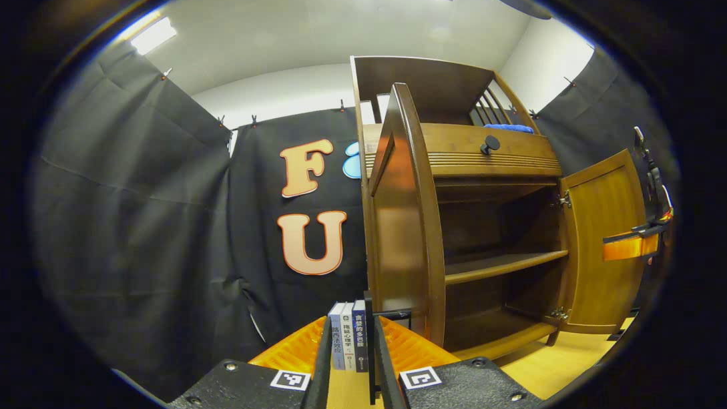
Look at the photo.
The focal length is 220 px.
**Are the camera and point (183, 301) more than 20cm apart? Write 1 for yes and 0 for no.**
1

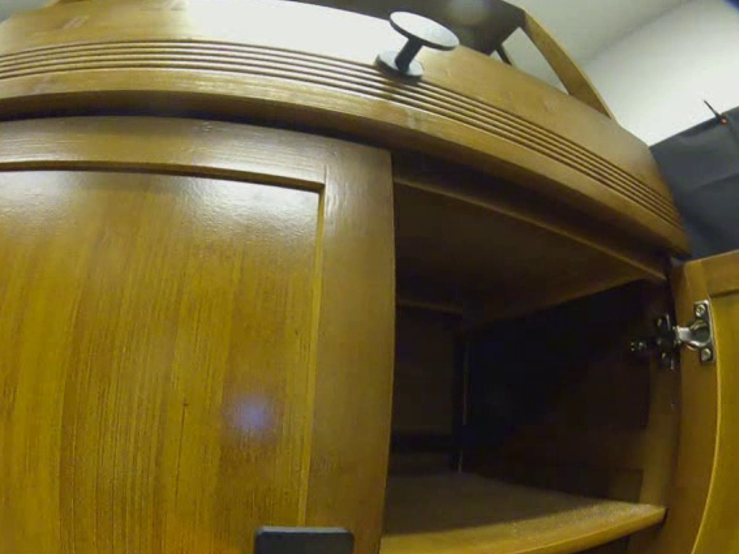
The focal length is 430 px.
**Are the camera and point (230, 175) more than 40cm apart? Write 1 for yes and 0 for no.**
0

